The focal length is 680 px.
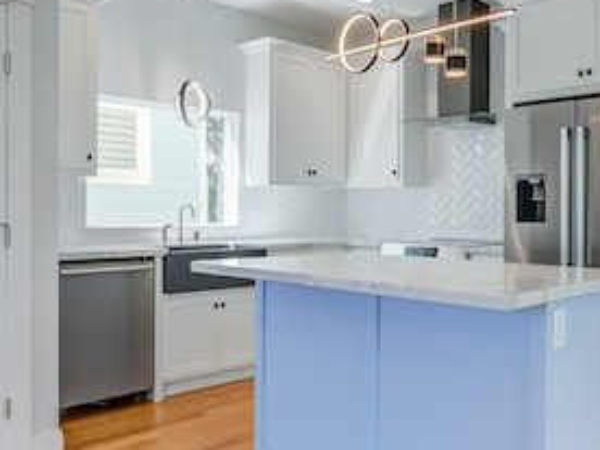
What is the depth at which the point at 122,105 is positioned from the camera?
483 cm

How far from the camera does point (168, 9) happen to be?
4.97m

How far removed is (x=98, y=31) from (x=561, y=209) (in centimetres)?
299

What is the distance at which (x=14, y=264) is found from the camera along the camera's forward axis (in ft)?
10.3

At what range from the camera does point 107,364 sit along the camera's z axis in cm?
404

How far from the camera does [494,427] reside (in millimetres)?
2151

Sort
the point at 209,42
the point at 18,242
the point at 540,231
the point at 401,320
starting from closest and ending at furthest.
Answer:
1. the point at 401,320
2. the point at 18,242
3. the point at 540,231
4. the point at 209,42

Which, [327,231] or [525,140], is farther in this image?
[327,231]

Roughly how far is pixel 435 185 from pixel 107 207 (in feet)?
8.16

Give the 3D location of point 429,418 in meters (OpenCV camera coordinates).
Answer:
(0.46, 0.68, 2.36)

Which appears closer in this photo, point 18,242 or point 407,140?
point 18,242

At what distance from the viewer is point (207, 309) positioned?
14.8 ft

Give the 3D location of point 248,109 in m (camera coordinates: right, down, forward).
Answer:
(-0.38, -0.90, 5.32)

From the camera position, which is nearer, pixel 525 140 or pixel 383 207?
pixel 525 140

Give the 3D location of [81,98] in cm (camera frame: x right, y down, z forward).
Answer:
(-123, -72, 403)

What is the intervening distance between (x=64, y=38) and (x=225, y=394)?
232 cm

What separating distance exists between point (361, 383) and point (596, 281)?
970 mm

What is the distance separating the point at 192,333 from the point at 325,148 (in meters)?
1.89

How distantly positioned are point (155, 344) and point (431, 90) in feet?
9.31

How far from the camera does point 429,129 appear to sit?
5.43 meters

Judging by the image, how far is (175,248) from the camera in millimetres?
4344

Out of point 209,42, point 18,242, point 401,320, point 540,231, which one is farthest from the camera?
point 209,42

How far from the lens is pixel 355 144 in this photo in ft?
18.3
